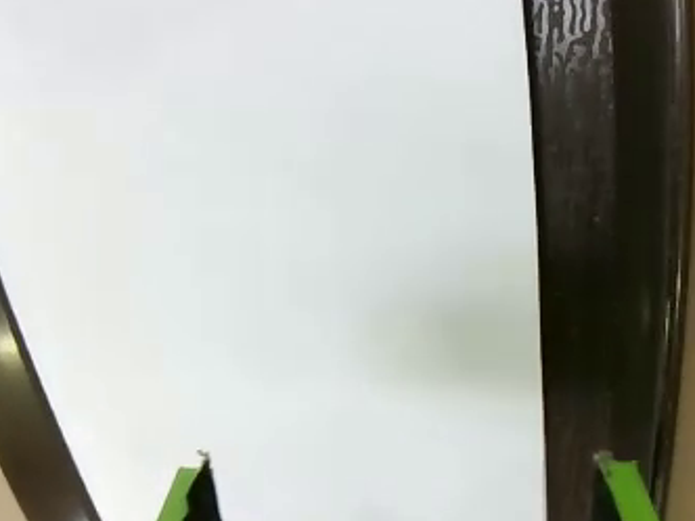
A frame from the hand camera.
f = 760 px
<question>What is the true 3D distance from pixel x=155, y=423 to the sheet seen at x=254, y=204?
[A] 17 cm
[B] 8 cm
[C] 12 cm
[D] 6 cm</question>
<answer>C</answer>
<question>Out of pixel x=183, y=176 and pixel x=394, y=9, which one is the farther away?
[A] pixel x=394, y=9
[B] pixel x=183, y=176</question>
<answer>B</answer>
<question>Checking: how far is the sheet seen at x=254, y=204 from my camera right now?
[A] 10 cm
[B] 20 cm</question>
<answer>B</answer>
<question>How much distance separates the camera from pixel x=411, y=352?
[A] 10 cm
[B] 19 cm</question>
<answer>B</answer>
<question>Of pixel x=543, y=220 and pixel x=155, y=423, which one is farther from the camera?
[A] pixel x=155, y=423
[B] pixel x=543, y=220</question>
<answer>A</answer>
<question>pixel x=356, y=166 further than 40 cm from cam
[A] No
[B] Yes</question>
<answer>A</answer>
<question>How far is pixel x=543, y=220 to pixel x=183, y=176?
[A] 5 cm
[B] 11 cm</question>
<answer>B</answer>
<question>camera to pixel x=593, y=187 distance pls
[A] 8 cm
[B] 15 cm
[C] 4 cm</question>
<answer>B</answer>
